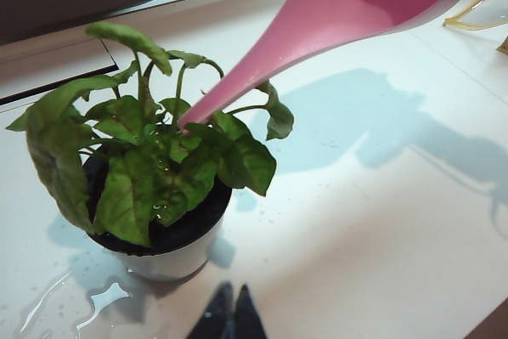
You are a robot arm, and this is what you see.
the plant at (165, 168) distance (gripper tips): 180 millimeters
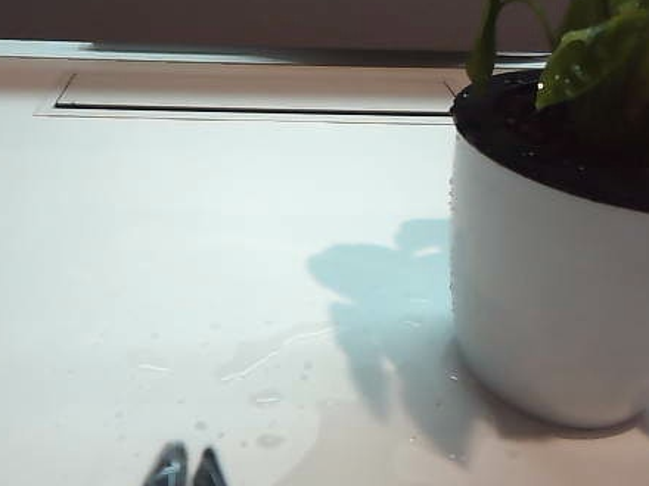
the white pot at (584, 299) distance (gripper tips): 201 millimeters
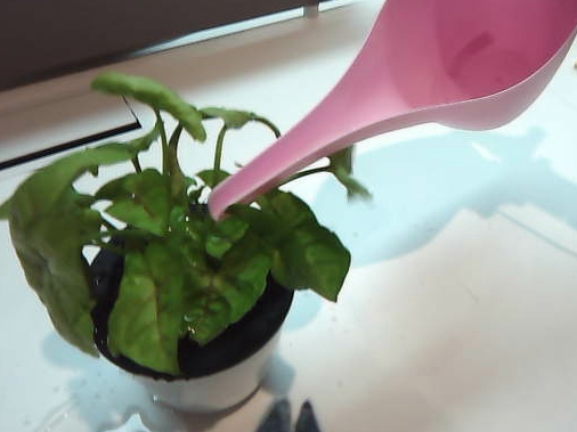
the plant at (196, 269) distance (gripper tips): 177 millimeters
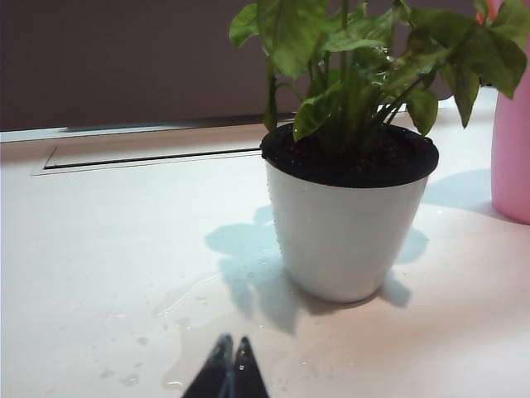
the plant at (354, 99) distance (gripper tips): 214 millimeters
